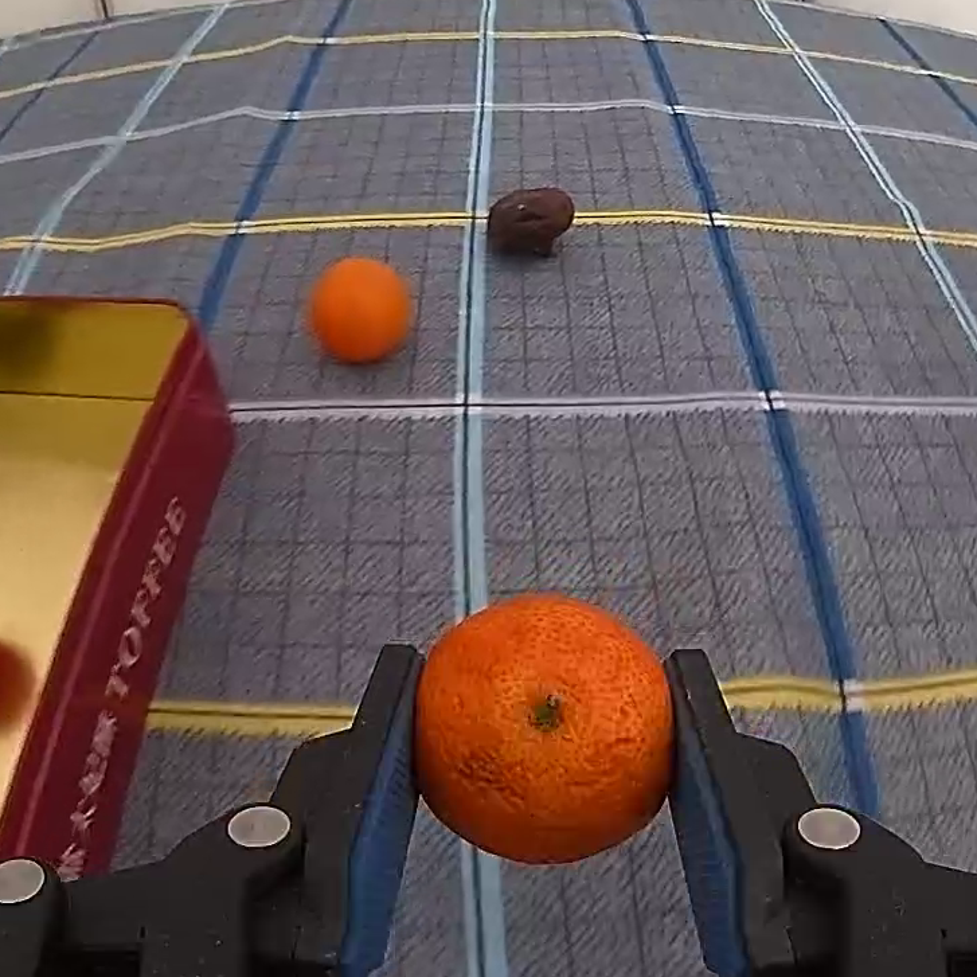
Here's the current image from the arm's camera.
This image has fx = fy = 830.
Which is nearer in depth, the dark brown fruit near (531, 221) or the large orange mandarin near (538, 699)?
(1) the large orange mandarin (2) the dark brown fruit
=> (1)
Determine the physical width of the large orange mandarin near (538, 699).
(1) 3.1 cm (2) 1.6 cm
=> (1)
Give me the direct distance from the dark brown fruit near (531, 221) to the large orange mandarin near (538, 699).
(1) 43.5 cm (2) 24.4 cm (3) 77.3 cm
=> (2)
